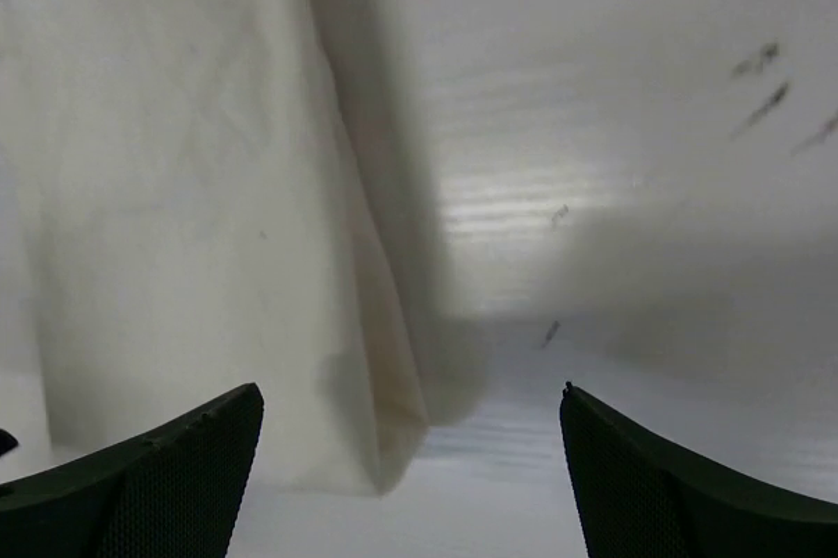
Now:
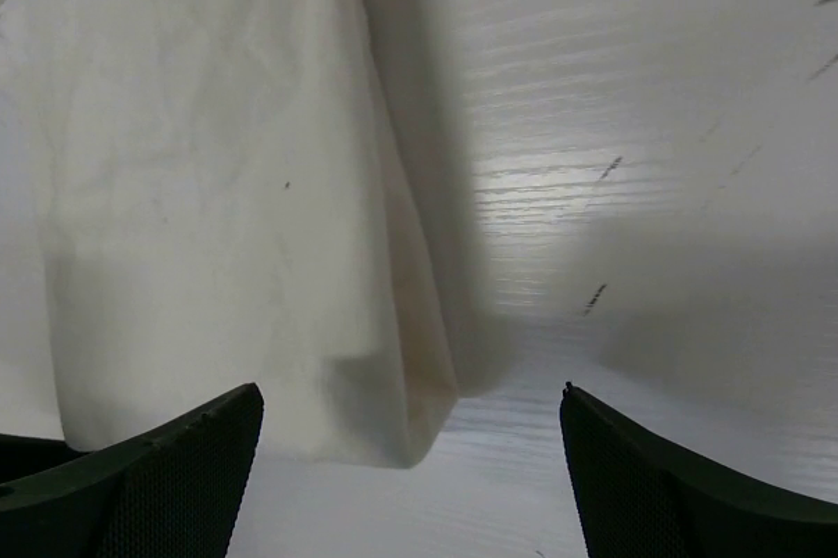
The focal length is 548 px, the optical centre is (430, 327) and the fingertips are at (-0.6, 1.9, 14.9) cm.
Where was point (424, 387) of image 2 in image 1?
[398, 418]
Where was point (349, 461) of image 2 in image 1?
[326, 490]
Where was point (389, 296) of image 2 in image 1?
[359, 334]
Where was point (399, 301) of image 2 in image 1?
[368, 340]
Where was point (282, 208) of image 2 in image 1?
[258, 254]
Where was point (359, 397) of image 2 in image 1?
[336, 429]
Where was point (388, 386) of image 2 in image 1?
[361, 416]
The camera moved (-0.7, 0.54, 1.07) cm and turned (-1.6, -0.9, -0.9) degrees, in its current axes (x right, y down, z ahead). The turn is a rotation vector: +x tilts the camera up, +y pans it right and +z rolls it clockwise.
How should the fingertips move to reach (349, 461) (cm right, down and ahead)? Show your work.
Same point in image 1: (326, 490)
Lens distortion: small
Without the rotation = (326, 490) rotated by (1.6, 0.9, 0.9) degrees = (333, 471)
Parallax in x = 333 - 349 = -16 px
Pixels from centre = 333 - 430 = -97 px
Depth = (focal length × move right - pixels from centre × move ahead) / parallax = (548 × (-0.7) - (-97) × 1.07) / (-16) = (-383.6 - (-103.79)) / (-16) = -279.81 / (-16) = 17.5 cm
Right of the camera = (x - centre x) × depth / focal length = (349 - 430) × 17.5 / 548 = -2.6 cm
Down from the camera = (y - centre y) × depth / focal length = (461 - 327) × 17.5 / 548 = 4.3 cm
From the fingertips = (right, down, depth) - fingertips = (-2.6, 4.3, 17.5) - (-0.6, 1.9, 14.9) = (-2.0, 2.4, 2.6) cm
Is that point where the fingertips would close? no
